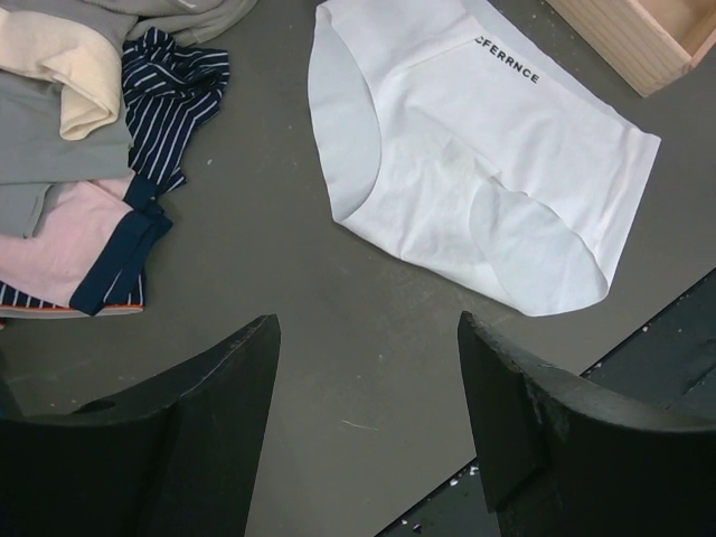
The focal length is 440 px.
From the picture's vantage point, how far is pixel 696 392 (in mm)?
354

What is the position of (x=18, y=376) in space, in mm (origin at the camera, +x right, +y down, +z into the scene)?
(-217, 67, 271)

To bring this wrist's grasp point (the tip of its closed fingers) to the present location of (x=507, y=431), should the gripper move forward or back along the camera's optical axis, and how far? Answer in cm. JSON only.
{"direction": "back", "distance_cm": 5.4}

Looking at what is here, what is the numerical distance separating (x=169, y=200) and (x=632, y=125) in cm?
38.6

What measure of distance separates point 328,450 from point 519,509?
0.770ft

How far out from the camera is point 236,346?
4.36 inches

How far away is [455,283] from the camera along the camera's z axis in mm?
333

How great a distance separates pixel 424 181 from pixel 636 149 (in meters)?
0.198

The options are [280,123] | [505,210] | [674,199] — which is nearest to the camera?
[280,123]

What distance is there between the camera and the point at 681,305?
366 mm

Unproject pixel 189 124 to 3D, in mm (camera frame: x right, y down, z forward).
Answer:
(-120, -99, 298)

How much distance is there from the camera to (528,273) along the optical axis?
0.344 meters

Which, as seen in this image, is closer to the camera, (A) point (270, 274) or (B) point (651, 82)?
(A) point (270, 274)

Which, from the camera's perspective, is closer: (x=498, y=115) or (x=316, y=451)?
(x=316, y=451)

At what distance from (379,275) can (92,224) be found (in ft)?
0.619

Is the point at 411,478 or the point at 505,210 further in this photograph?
the point at 505,210

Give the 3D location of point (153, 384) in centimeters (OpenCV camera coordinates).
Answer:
(-4.2, 2.3, 8.7)

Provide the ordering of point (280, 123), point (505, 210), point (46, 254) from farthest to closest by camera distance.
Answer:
point (505, 210)
point (280, 123)
point (46, 254)

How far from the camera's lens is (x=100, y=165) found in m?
0.264

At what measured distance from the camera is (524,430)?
0.280 ft

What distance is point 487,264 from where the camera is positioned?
13.31 inches

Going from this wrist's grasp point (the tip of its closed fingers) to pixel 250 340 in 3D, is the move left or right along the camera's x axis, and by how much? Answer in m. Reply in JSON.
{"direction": "left", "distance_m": 0.031}

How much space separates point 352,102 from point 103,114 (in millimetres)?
169

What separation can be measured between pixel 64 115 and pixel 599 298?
40.6 cm

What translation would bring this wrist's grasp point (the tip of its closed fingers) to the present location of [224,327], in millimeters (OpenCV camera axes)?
(-96, 20, 149)

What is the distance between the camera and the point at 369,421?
31.0 centimetres

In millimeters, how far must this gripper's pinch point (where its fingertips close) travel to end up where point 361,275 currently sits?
171
